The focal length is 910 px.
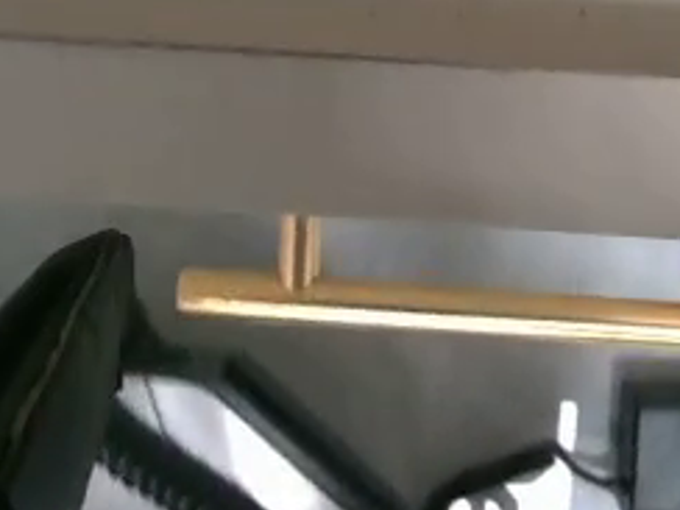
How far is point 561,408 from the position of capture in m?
0.707

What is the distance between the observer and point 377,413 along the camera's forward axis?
719 millimetres

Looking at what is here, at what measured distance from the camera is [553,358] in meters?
0.697

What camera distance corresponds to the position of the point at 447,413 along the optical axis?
0.716m

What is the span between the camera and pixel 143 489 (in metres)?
0.448

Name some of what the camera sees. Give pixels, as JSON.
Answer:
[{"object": "gold handle", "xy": [505, 302]}]

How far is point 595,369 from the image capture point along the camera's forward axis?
70.1 cm

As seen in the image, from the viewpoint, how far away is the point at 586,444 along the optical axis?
0.710 meters

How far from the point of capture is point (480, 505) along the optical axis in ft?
2.385
